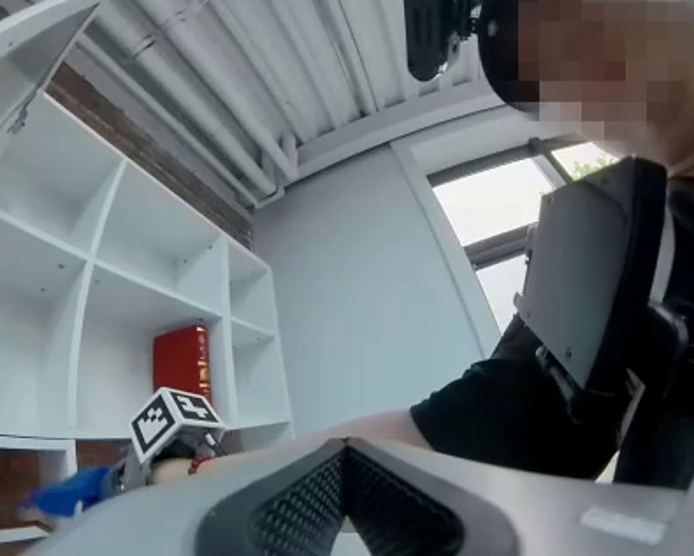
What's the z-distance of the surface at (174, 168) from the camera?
Roughly 1.19 metres
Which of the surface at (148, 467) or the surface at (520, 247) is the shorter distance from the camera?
The surface at (148, 467)
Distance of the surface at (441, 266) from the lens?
Roughly 1.25 metres
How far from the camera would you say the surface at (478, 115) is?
Roughly 1.58 metres
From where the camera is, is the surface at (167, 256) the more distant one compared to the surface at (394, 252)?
No
